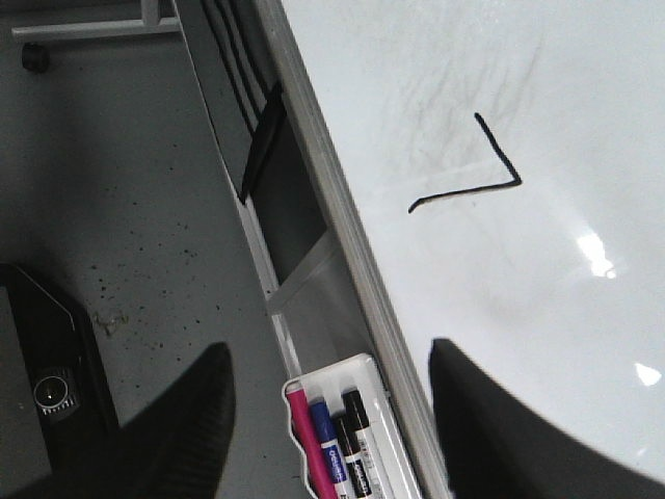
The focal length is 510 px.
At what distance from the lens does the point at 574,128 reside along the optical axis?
0.26m

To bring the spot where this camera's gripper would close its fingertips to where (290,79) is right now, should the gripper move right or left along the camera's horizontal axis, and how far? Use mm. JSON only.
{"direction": "left", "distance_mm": 32}

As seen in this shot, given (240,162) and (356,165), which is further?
(240,162)

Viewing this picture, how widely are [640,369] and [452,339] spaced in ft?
0.29

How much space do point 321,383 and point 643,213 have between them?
0.28 metres

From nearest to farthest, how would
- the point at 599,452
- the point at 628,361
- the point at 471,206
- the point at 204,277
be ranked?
1. the point at 599,452
2. the point at 628,361
3. the point at 471,206
4. the point at 204,277

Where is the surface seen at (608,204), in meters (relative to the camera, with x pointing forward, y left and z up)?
(0.247, -0.131, 0.017)

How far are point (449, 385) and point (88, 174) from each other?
3.887 ft

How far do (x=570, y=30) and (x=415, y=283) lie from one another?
0.15 meters

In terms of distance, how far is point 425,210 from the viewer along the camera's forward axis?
296 mm

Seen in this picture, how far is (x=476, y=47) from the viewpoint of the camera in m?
0.28

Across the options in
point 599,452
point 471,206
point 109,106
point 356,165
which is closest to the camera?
point 599,452

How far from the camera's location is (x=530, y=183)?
0.872 feet

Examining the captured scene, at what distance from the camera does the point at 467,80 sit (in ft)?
0.94

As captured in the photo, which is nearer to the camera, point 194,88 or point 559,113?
point 559,113

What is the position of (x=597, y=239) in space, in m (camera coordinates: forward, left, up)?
(0.249, -0.127, 0.000)

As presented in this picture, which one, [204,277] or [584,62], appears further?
[204,277]

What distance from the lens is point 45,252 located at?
1.04m

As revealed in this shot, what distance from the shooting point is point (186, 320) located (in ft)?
3.54

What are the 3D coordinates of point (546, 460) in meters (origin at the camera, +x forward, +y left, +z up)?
(0.067, -0.027, -0.029)

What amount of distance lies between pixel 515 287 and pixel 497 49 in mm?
129

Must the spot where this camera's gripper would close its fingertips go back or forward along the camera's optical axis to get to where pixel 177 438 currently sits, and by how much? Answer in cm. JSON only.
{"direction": "back", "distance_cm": 4.0}

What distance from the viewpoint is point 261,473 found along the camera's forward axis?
3.382ft

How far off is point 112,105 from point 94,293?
45.2cm

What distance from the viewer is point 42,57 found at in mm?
1172

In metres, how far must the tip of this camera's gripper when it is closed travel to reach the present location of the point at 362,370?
0.34

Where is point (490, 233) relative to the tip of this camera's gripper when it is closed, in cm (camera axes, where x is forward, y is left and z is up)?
(15.9, -8.3, 3.5)
